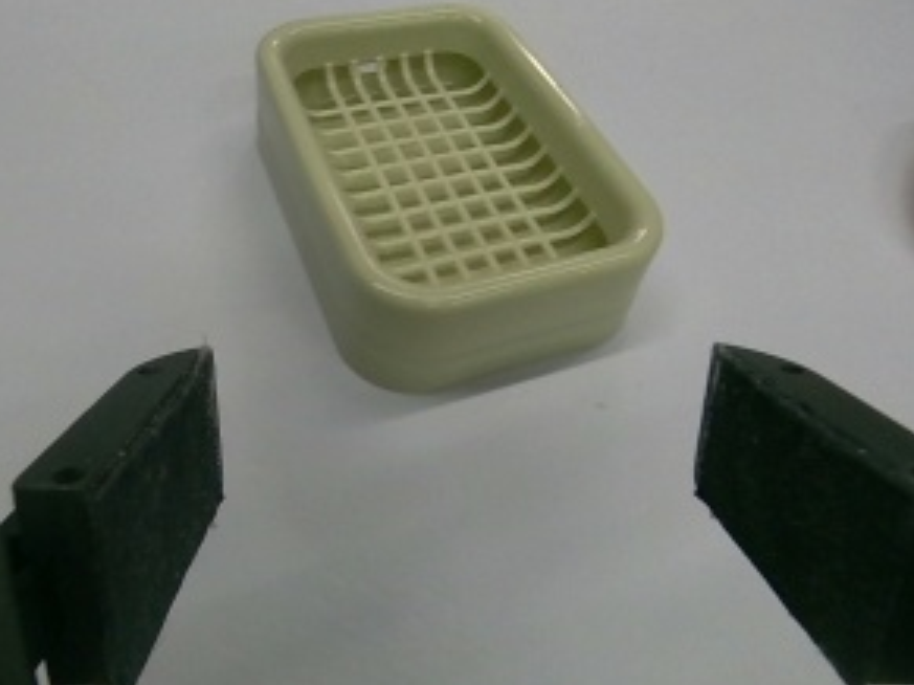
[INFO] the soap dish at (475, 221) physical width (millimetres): 88
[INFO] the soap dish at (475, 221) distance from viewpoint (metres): 0.19
